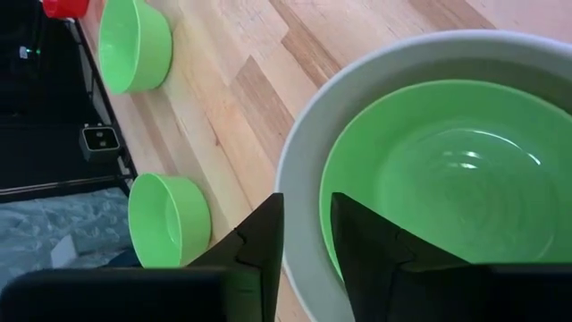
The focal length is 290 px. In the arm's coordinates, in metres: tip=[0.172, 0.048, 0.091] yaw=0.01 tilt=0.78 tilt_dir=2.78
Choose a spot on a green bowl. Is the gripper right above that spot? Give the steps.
Green bowl: pixel (437, 179)
Where the gripper would land: (403, 179)
Offset right in the image ≈ 0.018 m
Offset up in the image ≈ 0.002 m
Image right, in the arm's axes = (cos(yaw), sin(yaw)) = (cos(0.01), sin(0.01)) = (1.000, 0.010)
Image up, in the arm's axes = (-sin(yaw), cos(yaw)) = (-0.010, 1.000)
Move = offset right · image right + offset up · image up = 0.018 · (1.000, 0.010) + 0.002 · (-0.010, 1.000) = (0.018, 0.002) m
Target = tip + move = (0.172, 0.048) + (0.018, 0.002) = (0.190, 0.050) m
Length of the move = √(0.018² + 0.002²) = 0.018 m
Lined up (within 0.02 m)? 0.018 < 0.02, so yes
